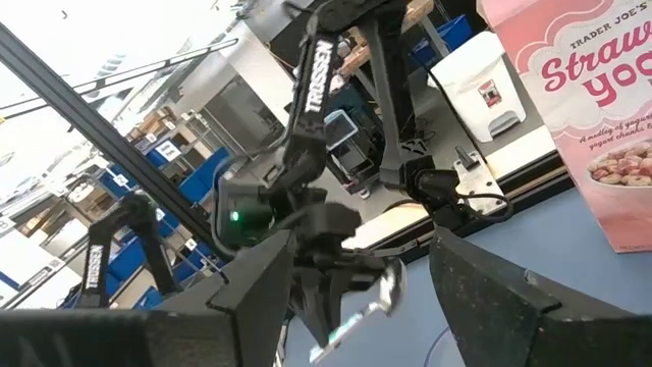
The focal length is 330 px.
In camera coordinates, the surface at column 401, row 102 has a depth of 18.8 inches.
In camera coordinates, the surface at column 319, row 226 has a depth of 13.7 inches.
In camera coordinates, the surface at column 627, row 209 has a depth of 11.9 inches.
